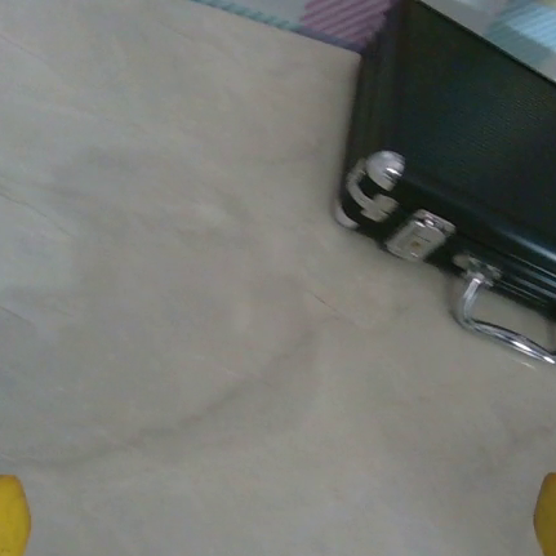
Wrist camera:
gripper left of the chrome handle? Yep
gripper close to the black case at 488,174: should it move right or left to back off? Left
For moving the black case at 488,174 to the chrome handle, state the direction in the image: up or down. Down
